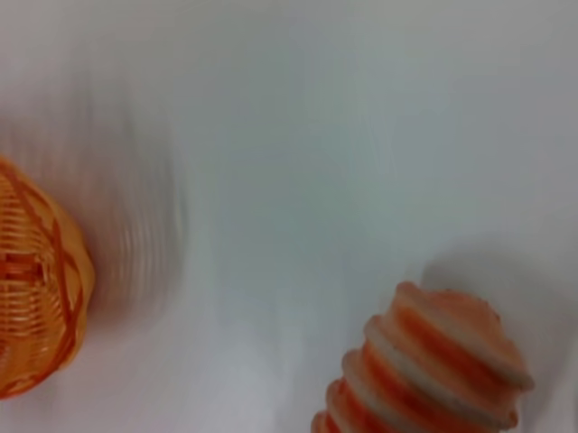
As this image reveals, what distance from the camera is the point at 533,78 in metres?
0.20

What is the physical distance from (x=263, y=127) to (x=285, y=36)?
40 mm

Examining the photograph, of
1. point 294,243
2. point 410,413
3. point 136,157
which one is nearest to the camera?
point 410,413

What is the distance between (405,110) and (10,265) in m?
0.23

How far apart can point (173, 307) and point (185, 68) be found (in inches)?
4.58

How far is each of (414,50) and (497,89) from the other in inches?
1.39

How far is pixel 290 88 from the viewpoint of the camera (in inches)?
9.40

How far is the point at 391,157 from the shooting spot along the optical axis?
22.1 centimetres

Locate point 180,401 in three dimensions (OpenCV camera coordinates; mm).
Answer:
(-56, 91, 270)

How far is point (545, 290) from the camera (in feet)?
0.65

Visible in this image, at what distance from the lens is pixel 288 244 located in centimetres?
24.2

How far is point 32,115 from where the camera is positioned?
308 mm

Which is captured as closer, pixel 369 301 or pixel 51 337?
pixel 369 301

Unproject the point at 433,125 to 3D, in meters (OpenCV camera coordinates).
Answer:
(0.054, -0.036, 0.213)

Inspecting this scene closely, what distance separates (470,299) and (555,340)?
3.3cm

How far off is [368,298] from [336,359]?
31 mm

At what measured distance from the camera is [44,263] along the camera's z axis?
288 millimetres

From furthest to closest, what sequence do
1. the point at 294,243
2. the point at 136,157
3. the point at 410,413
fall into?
the point at 136,157 → the point at 294,243 → the point at 410,413

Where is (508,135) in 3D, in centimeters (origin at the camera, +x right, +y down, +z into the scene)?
(7.8, -3.0, 20.2)

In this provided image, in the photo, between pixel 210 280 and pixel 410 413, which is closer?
pixel 410 413

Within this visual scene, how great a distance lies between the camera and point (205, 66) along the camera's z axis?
0.845ft

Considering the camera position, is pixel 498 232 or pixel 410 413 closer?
pixel 410 413

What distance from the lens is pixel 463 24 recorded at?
207 mm
